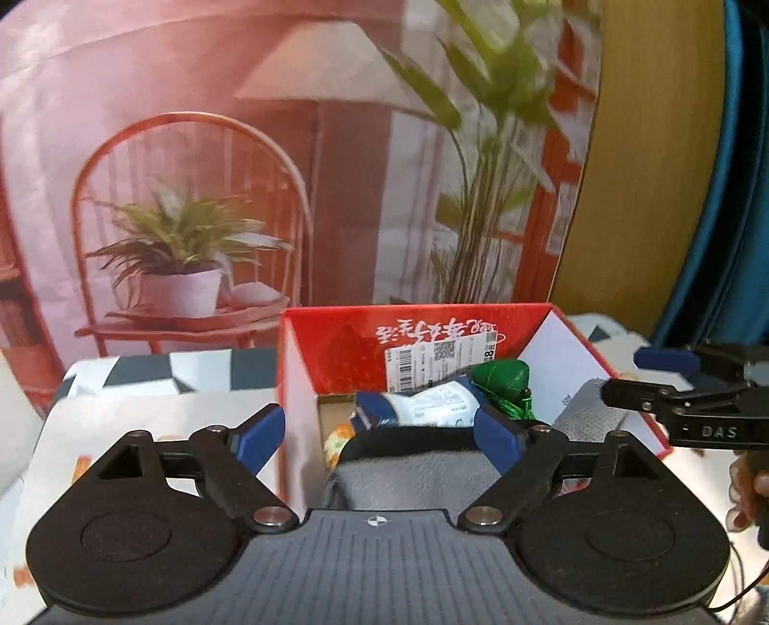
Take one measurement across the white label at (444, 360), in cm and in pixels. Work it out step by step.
Physical size ≈ 12.2 cm
Endpoints: (386, 372), (495, 350)
Size in pixels = √((495 − 386)² + (372 − 350)²) = 111 px
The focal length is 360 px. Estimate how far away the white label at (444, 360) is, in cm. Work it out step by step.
Depth = focal length × physical size / size in pixels = 360 × 12.2 / 111 = 39.6 cm
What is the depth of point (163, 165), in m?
0.392
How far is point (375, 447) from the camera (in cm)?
23.8
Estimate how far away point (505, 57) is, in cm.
40.4
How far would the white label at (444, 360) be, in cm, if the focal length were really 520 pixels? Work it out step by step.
Depth = focal length × physical size / size in pixels = 520 × 12.2 / 111 = 57.2 cm
